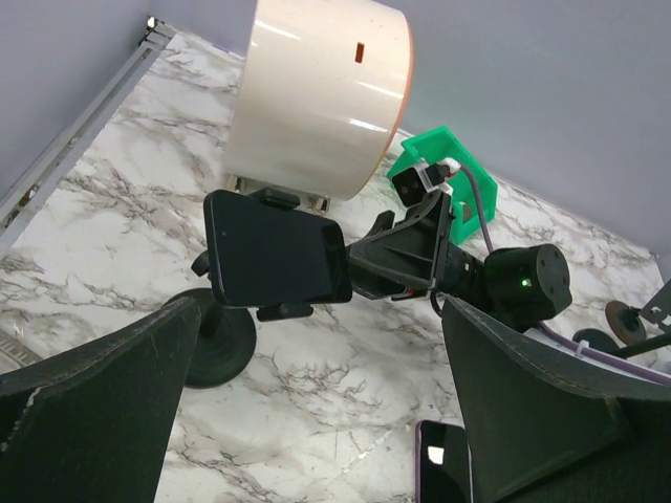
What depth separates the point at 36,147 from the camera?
503 mm

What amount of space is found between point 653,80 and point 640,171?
0.656 ft

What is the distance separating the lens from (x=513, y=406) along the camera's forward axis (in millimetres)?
90

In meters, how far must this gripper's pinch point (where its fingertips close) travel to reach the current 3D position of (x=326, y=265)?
0.169

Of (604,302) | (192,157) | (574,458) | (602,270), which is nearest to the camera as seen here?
(574,458)

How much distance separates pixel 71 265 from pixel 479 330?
0.461 m

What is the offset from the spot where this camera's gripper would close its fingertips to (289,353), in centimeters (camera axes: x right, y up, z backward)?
(-5.1, -9.6, -33.6)

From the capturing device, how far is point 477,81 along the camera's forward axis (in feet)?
2.284

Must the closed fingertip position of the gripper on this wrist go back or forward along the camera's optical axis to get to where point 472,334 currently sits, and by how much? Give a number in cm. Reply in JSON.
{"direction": "back", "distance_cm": 3.2}

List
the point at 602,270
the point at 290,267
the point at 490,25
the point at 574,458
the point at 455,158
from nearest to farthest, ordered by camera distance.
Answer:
the point at 574,458 → the point at 290,267 → the point at 490,25 → the point at 455,158 → the point at 602,270

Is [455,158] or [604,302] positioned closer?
[455,158]

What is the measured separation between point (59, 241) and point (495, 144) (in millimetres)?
729

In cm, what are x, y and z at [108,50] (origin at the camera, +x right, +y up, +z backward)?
(-33.8, 30.2, -59.5)

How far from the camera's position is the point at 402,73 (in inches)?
16.79

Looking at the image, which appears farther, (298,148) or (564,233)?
(564,233)

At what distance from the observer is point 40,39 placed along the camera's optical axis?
0.443 meters

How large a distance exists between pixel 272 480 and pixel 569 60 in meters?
0.727

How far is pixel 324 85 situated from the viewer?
0.407m

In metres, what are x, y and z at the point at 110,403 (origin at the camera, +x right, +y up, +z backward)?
(-0.051, -0.033, -0.092)

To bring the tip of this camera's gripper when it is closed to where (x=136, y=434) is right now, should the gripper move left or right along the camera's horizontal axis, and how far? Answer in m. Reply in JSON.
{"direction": "left", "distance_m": 0.045}

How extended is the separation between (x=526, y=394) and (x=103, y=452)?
0.091 meters

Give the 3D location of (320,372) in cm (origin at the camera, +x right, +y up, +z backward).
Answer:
(-2.2, -13.8, -48.9)

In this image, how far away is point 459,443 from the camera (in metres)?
0.506

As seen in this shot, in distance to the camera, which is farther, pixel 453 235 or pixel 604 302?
pixel 604 302

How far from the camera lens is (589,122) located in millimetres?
721

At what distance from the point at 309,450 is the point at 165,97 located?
520mm

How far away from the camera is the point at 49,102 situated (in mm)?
499
